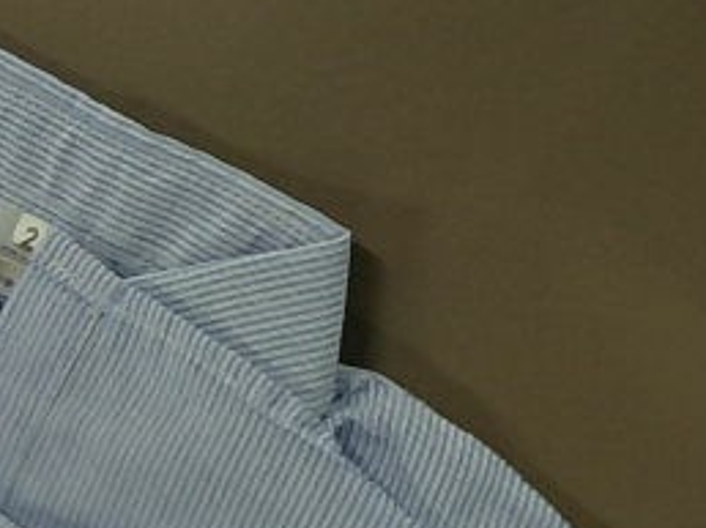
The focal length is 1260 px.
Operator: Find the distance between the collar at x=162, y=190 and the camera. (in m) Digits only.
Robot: 0.343
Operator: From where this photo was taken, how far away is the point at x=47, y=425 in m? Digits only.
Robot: 0.351
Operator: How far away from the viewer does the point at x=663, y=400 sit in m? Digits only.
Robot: 0.320
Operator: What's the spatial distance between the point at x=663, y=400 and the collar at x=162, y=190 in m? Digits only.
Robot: 0.143
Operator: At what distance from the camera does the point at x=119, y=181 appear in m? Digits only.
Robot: 0.347
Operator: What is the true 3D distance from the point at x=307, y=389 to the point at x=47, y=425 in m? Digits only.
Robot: 0.074
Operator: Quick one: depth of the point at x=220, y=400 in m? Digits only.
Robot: 0.334
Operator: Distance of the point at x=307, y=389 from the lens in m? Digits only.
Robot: 0.330
